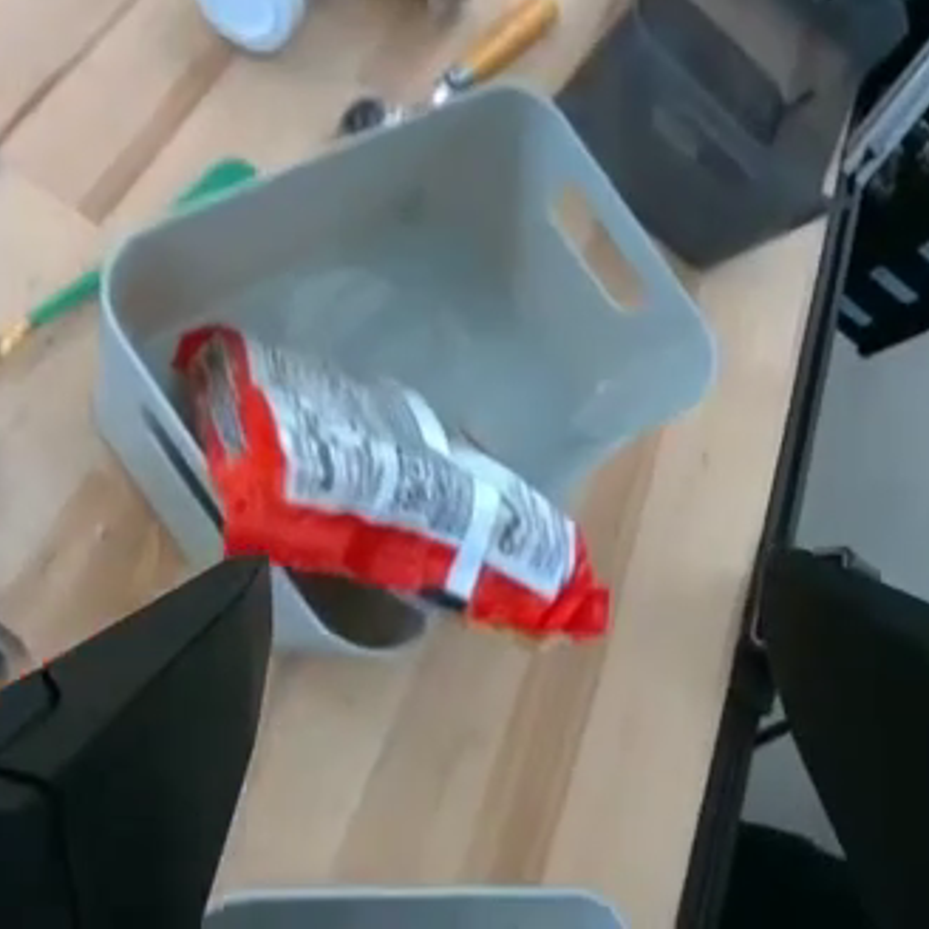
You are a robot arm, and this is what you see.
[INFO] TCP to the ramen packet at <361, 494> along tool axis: 11.1 cm
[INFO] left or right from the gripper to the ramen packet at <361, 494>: Left
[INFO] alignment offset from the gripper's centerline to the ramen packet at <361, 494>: Left: 2.9 cm, down: 3.8 cm
